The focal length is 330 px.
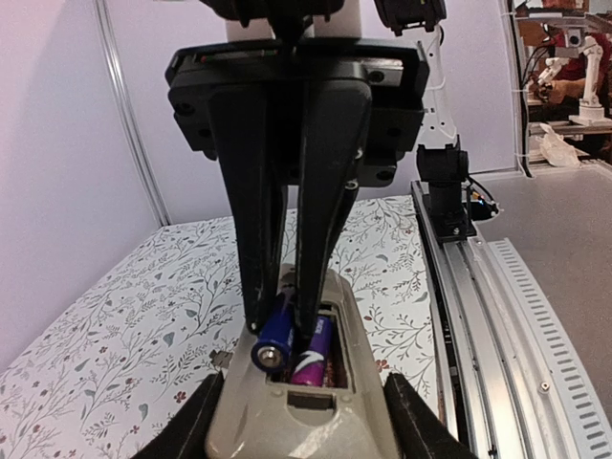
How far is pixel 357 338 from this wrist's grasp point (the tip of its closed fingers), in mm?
25

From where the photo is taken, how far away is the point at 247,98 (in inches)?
3.86

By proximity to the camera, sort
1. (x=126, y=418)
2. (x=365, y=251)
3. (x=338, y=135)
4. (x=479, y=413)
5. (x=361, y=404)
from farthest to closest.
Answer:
1. (x=365, y=251)
2. (x=126, y=418)
3. (x=479, y=413)
4. (x=338, y=135)
5. (x=361, y=404)

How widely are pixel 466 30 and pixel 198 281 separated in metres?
0.78

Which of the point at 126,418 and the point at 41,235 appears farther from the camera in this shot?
the point at 41,235

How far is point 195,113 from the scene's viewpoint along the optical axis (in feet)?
0.37

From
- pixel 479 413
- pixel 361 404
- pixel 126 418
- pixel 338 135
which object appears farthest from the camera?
pixel 126 418

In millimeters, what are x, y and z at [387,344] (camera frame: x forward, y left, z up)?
(337, -93, -132)

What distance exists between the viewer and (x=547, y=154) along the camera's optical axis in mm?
677

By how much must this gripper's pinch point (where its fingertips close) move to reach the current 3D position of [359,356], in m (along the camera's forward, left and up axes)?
(0.004, -0.017, 0.010)

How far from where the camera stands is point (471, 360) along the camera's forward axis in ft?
0.93

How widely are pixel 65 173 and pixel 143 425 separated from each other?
0.62 metres

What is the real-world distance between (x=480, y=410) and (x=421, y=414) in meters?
0.24

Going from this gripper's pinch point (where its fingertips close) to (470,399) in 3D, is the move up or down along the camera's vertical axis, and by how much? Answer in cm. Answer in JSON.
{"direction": "down", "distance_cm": 10.7}

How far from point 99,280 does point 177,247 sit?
21.2 cm

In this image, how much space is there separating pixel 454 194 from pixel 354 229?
19.9cm

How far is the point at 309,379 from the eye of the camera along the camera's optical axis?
86 millimetres

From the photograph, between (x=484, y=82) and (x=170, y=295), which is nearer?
(x=170, y=295)

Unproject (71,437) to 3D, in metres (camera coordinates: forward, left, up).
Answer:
(0.266, 0.281, -0.257)

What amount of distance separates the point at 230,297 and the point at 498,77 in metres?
0.74

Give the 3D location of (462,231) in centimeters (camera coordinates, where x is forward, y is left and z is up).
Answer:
(48.9, -25.9, -1.1)

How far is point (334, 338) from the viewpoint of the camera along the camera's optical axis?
0.11 m

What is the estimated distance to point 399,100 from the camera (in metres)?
0.12

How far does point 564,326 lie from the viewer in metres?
0.27

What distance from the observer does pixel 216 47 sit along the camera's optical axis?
0.11m

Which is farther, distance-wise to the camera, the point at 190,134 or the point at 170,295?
the point at 170,295

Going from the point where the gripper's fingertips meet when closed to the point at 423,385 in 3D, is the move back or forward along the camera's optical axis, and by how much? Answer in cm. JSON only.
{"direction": "forward", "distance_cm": 18.1}
